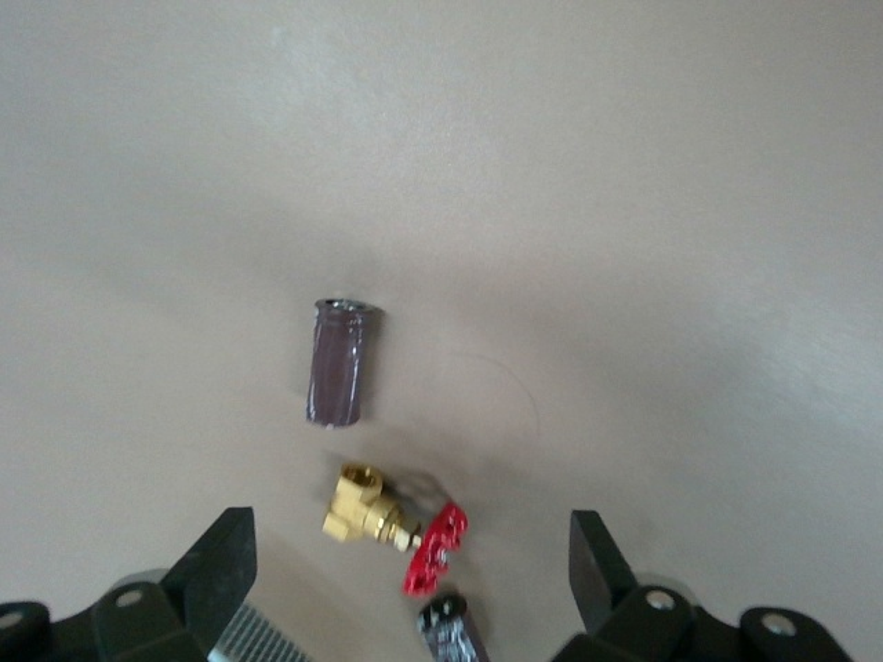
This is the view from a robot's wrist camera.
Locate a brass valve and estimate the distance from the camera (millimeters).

393,527, 281 millimeters

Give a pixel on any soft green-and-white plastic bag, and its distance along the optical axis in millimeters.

not visible

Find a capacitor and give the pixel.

341,362

